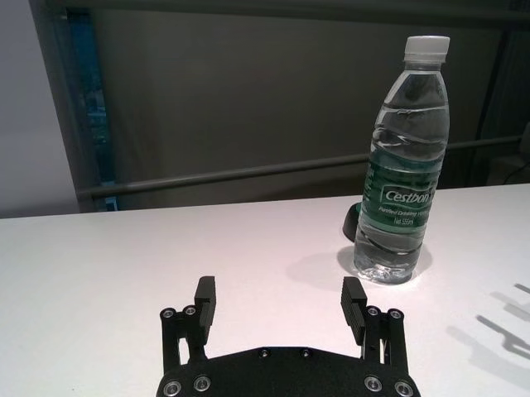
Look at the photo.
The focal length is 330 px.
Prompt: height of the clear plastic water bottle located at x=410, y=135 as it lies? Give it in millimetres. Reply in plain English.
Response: Its top is 225 millimeters up.

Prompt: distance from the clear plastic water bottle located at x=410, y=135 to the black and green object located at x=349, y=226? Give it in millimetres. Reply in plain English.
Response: I'd say 161 millimeters.

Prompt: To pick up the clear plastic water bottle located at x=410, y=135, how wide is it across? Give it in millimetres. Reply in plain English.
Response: Something like 61 millimeters.

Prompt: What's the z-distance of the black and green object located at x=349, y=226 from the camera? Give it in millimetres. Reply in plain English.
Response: Looks like 404 millimeters.

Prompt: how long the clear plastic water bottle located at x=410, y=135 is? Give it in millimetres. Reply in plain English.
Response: Around 227 millimeters, longest side.

